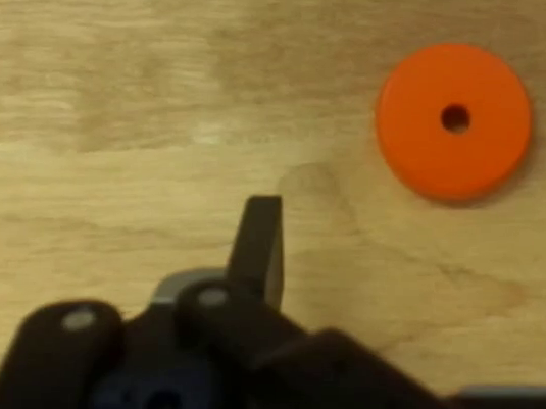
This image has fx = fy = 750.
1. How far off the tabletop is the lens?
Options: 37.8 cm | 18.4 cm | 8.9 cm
18.4 cm
